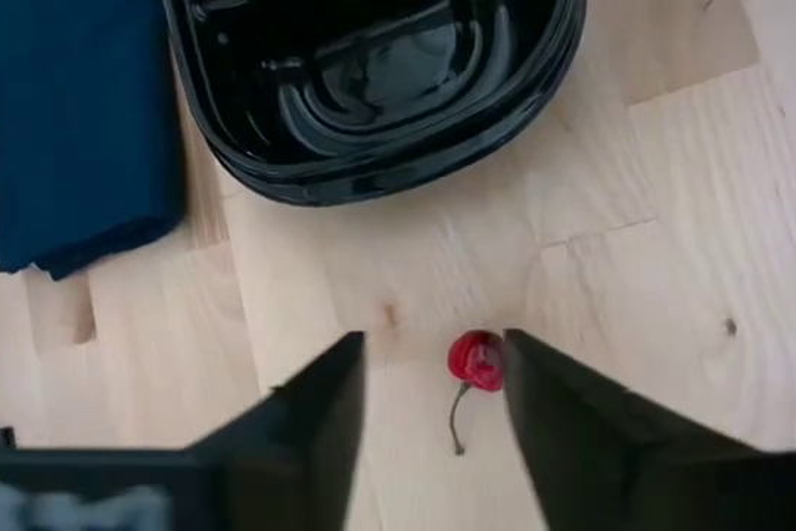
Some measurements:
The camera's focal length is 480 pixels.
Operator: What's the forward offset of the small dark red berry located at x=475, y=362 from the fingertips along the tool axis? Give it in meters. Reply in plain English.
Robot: Along the gripper's pointing direction, the small dark red berry located at x=475, y=362 lies ahead of the fingertips by 0.069 meters.
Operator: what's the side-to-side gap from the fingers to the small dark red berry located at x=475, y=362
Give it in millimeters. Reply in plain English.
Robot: The left-right offset of the small dark red berry located at x=475, y=362 with respect to the end effector is 25 millimeters right.
